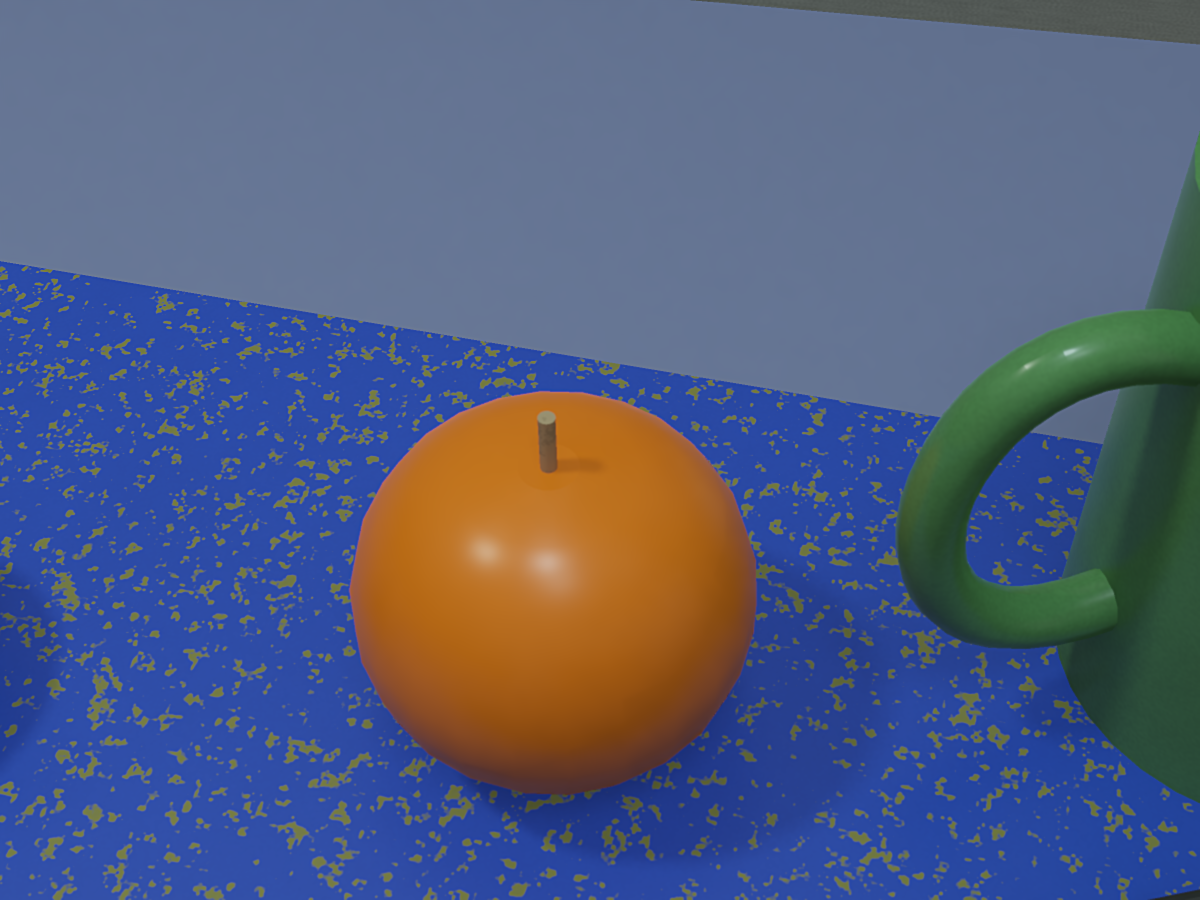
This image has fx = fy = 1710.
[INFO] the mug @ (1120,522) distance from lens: 25.6 centimeters.
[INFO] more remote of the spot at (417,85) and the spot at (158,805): The spot at (417,85).
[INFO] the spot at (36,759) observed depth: 27.8 centimeters.
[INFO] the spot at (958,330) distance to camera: 34.3 centimeters.
